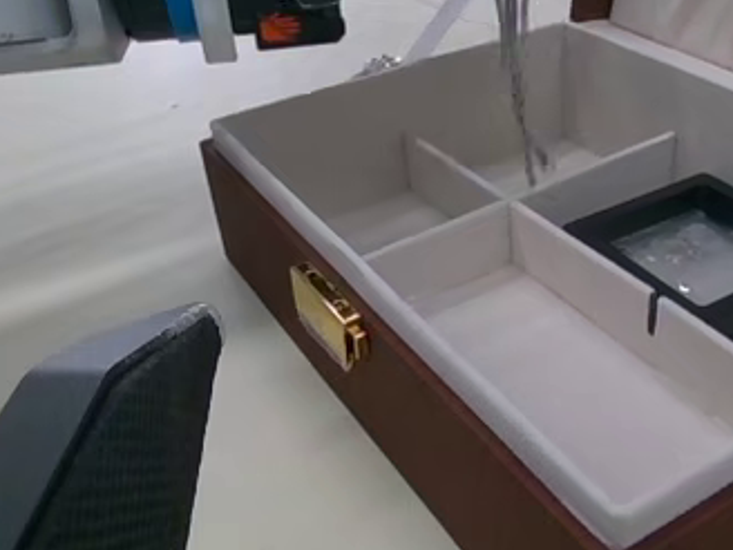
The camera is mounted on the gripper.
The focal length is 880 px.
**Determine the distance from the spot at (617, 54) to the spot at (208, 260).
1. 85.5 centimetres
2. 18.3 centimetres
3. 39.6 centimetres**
2

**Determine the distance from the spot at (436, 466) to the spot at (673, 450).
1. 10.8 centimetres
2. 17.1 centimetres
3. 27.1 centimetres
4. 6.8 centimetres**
4

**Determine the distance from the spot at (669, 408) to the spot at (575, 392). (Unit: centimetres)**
2.7 centimetres

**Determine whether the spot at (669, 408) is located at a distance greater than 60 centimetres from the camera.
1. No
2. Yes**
1

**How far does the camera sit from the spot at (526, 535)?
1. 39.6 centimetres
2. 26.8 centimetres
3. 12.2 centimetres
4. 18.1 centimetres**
4

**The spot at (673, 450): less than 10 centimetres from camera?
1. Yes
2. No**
2

